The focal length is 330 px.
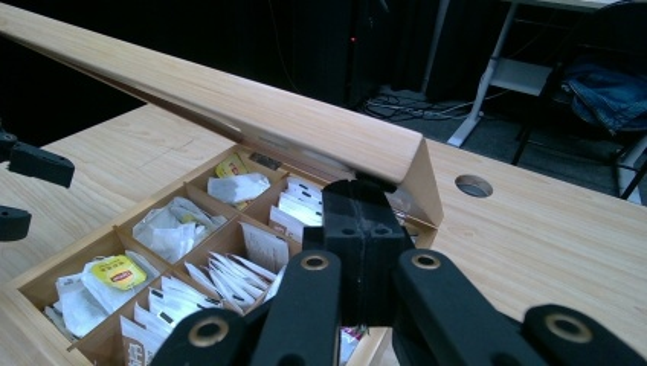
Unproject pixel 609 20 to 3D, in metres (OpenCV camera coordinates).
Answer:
(1.009, -0.572, 1.163)

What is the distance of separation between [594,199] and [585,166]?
5.397ft

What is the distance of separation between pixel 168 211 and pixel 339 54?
161.0cm

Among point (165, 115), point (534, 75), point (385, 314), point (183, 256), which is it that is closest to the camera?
point (385, 314)

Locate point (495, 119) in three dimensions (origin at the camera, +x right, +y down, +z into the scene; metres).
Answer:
(1.078, -0.396, 2.068)

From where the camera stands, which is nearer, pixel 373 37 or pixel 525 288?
pixel 525 288

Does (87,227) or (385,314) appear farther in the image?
(87,227)

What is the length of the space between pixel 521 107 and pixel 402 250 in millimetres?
2426

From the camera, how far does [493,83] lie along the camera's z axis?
5.912 ft

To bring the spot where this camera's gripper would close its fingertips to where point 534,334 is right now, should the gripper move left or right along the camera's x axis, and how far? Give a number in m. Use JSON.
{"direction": "right", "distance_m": 0.024}

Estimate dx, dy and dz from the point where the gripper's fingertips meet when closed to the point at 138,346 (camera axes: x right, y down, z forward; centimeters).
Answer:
(-12.4, 9.6, 9.3)

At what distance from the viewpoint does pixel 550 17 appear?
72.07 inches

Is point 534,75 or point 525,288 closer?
point 525,288

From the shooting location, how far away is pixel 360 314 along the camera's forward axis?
0.253 feet

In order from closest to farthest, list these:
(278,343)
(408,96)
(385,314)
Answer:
1. (278,343)
2. (385,314)
3. (408,96)

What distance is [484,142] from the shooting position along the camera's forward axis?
6.045 feet

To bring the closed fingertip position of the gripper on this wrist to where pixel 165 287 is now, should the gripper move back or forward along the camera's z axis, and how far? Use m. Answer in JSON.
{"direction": "forward", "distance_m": 0.111}

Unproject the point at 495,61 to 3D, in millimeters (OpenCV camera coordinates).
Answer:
(902, -635, 1727)

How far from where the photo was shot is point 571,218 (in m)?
0.41

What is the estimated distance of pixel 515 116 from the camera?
6.897 feet

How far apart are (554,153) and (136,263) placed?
6.995ft

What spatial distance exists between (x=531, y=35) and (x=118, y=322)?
7.738ft

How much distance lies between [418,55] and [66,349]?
241.0 centimetres

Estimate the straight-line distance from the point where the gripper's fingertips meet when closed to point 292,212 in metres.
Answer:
0.19

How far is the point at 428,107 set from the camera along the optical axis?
2.19m

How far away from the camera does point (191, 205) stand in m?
0.29

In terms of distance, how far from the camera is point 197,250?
0.25m
